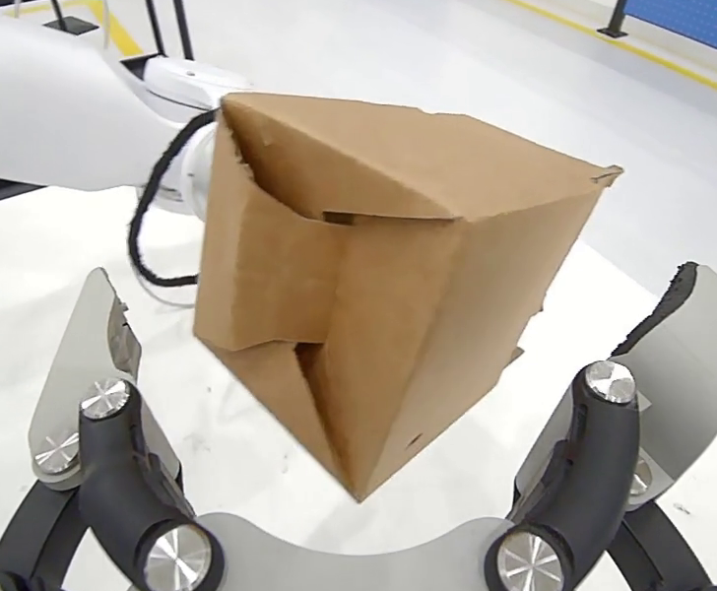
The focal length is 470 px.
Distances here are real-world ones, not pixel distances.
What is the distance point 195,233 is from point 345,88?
67.66 inches

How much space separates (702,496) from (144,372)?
1.331ft

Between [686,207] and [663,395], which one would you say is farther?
[686,207]

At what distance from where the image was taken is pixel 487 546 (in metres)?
0.06

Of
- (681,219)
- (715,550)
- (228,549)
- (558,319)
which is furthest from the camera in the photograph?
(681,219)

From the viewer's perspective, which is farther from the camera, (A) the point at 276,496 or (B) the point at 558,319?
(B) the point at 558,319

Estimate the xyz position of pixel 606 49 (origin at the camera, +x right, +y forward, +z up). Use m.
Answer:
(1.309, 2.343, 1.306)

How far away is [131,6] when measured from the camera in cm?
237.7

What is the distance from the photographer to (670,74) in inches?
85.97

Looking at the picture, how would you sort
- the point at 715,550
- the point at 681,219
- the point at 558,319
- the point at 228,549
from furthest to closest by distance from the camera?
the point at 681,219, the point at 558,319, the point at 715,550, the point at 228,549

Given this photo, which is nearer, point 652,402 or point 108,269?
point 652,402

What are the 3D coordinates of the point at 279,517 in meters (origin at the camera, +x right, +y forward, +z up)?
(-0.052, 0.308, -0.137)

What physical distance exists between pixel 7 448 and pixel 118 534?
337 millimetres

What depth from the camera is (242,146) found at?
0.12 m

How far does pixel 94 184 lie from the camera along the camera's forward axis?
11.23 inches

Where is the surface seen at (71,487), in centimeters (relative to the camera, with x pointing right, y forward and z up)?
(-5.1, 8.7, -3.3)

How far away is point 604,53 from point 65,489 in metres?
2.90

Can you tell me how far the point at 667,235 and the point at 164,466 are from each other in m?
1.66

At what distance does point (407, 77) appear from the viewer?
205.7 cm

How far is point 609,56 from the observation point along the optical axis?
2.29m

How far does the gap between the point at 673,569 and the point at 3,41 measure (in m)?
0.34

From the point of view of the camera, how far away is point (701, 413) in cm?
7.7

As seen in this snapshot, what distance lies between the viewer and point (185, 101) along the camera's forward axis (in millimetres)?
294
